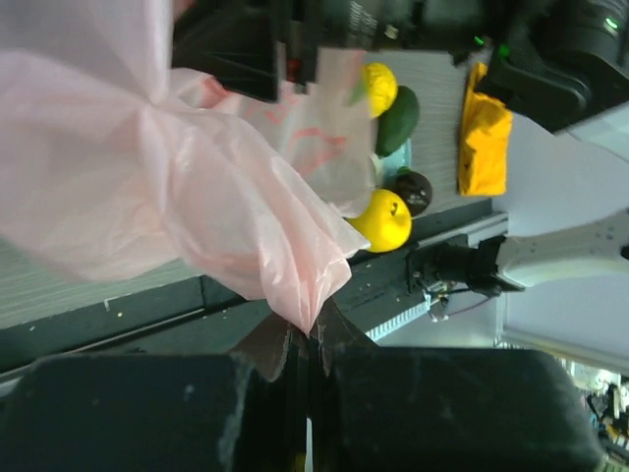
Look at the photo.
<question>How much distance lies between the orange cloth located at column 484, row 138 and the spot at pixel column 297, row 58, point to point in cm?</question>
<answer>55.4</answer>
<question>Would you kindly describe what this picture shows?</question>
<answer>A robot's gripper holds a pale plastic bag over a grey surface, with other robot arms, some yellow and dark green fruit or vegetables, and a folded yellow-orange cloth nearby.</answer>
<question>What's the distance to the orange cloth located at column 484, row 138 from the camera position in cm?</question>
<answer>68.6</answer>
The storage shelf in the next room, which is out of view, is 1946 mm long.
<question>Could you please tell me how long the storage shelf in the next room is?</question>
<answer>1946 mm</answer>
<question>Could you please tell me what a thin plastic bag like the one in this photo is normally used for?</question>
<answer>Carrying groceries or other items</answer>
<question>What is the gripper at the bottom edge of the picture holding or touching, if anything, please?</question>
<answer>It is gripping part of a thin, pale pinkish-white plastic bag.</answer>
